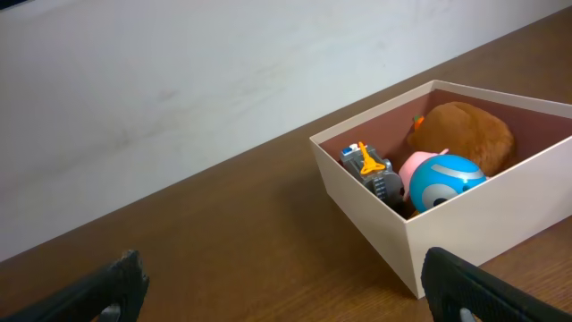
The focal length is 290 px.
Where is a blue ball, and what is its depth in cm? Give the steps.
Position in the image: (448, 174)
Edges: (410, 193), (472, 162)
Span in pixels = √((472 - 410)² + (193 - 162)²) = 69 px
Real span ≈ 5.7 cm
Distance from the camera = focal length × real span / span in pixels = 290 × 5.7 / 69 = 24.0 cm
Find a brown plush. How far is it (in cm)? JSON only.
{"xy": [461, 129], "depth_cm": 30.3}
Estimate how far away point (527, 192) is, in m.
0.225
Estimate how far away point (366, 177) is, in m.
0.296
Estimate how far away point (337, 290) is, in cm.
27.8
